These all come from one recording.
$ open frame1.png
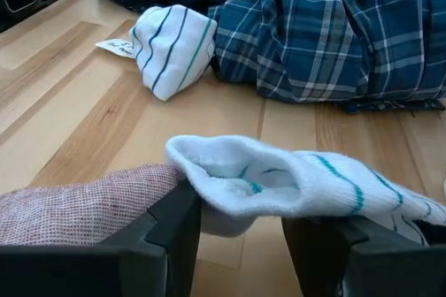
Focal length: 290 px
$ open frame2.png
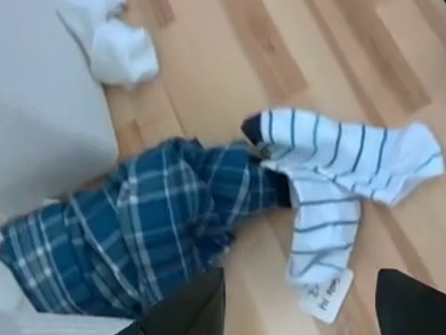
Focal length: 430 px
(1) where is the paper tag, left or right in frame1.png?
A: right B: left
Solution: B
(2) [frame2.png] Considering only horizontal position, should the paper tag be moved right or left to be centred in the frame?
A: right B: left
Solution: B
